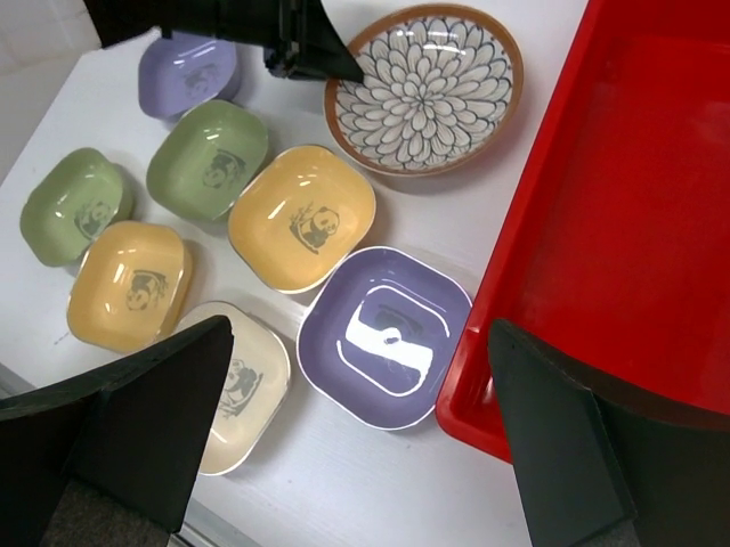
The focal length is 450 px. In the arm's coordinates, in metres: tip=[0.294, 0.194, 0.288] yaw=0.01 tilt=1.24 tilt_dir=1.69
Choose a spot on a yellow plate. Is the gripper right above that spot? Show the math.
Yellow plate: pixel (305, 211)
Spot straight below the gripper: (447, 384)
Offset right in the image ≈ -0.155 m
Offset up in the image ≈ 0.194 m
Image right, in the arm's axes = (cos(yaw), sin(yaw)) = (cos(0.01), sin(0.01)) = (1.000, 0.010)
Image up, in the arm's axes = (-sin(yaw), cos(yaw)) = (-0.010, 1.000)
Move = offset right · image right + offset up · image up = -0.155 · (1.000, 0.010) + 0.194 · (-0.010, 1.000) = (-0.157, 0.192) m
Goal = tip + move = (0.294, 0.194) + (-0.157, 0.192) = (0.137, 0.386) m
Distance to move = √((-0.157)² + 0.192²) = 0.248 m
Lined up (within 0.02 m)? 0.248 ≥ 0.02, so no
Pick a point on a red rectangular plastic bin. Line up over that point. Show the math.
Red rectangular plastic bin: pixel (609, 264)
Spot straight below the gripper: (447, 384)
Offset right in the image ≈ 0.133 m
Offset up in the image ≈ 0.104 m
Image right, in the arm's axes = (cos(yaw), sin(yaw)) = (cos(0.01), sin(0.01)) = (1.000, 0.010)
Image up, in the arm's axes = (-sin(yaw), cos(yaw)) = (-0.010, 1.000)
Move = offset right · image right + offset up · image up = 0.133 · (1.000, 0.010) + 0.104 · (-0.010, 1.000) = (0.132, 0.105) m
Goal = tip + move = (0.294, 0.194) + (0.132, 0.105) = (0.426, 0.299) m
Distance to move = √(0.132² + 0.105²) = 0.169 m
Lined up already (within 0.02 m)? 0.169 ≥ 0.02, so no
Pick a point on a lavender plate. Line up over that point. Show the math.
Lavender plate: pixel (381, 329)
Spot straight below the gripper: (447, 384)
Offset right in the image ≈ -0.071 m
Offset up in the image ≈ 0.060 m
Image right, in the arm's axes = (cos(yaw), sin(yaw)) = (cos(0.01), sin(0.01)) = (1.000, 0.010)
Image up, in the arm's axes = (-sin(yaw), cos(yaw)) = (-0.010, 1.000)
Move = offset right · image right + offset up · image up = -0.071 · (1.000, 0.010) + 0.060 · (-0.010, 1.000) = (-0.072, 0.059) m
Goal = tip + move = (0.294, 0.194) + (-0.072, 0.059) = (0.222, 0.253) m
Distance to move = √((-0.072)² + 0.059²) = 0.093 m
Lined up already (within 0.02 m)? 0.093 ≥ 0.02, so no
